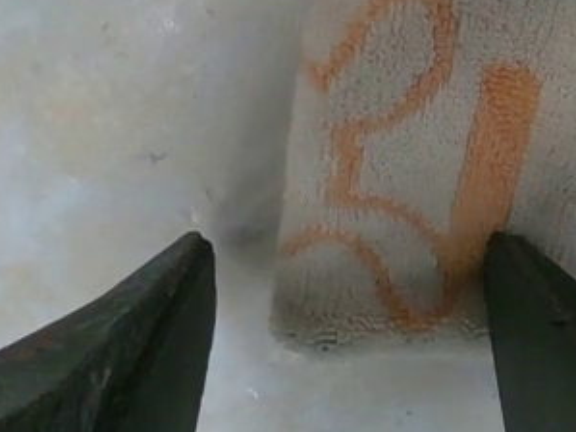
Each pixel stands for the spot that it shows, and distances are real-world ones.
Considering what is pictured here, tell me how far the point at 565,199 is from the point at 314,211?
4.2 centimetres

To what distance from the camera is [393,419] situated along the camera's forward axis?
0.17 metres

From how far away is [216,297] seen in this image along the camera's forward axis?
0.504 ft

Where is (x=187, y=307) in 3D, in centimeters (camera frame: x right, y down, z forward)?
(-1.4, 1.3, 12.8)

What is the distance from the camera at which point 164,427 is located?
116 mm

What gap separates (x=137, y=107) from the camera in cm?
15.1

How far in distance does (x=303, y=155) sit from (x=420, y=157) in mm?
20

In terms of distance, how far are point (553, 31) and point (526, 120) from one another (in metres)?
0.01

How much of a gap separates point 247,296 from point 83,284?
0.03 meters

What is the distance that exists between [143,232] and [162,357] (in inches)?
1.95

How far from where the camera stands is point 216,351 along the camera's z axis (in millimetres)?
166

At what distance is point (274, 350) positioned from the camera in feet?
0.54

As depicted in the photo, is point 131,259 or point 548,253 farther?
point 131,259

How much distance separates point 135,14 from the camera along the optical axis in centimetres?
14.5

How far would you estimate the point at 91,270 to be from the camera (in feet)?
0.54

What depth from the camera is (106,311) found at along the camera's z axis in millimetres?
109

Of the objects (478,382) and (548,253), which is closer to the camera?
(548,253)

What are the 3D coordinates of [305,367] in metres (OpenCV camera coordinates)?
(0.004, 0.029, 0.165)

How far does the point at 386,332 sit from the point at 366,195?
0.03m

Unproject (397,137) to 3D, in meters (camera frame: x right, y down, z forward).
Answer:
(0.018, -0.013, 0.136)
